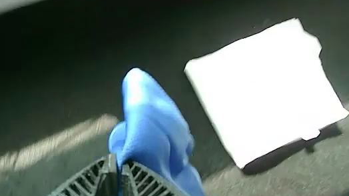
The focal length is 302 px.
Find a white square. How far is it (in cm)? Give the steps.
Position in the image: (266, 91)
Edge pixels: (242, 38), (298, 149)
Apparent size = √((298 − 242)² + (149 − 38)²) = 124 px
True size ≈ 17.7 cm
Distance = focal length × true size ÷ apparent size = 302 × 17.7 ÷ 124 = 43.1 cm
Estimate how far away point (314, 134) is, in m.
0.39
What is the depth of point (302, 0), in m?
0.50
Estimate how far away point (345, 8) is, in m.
0.50
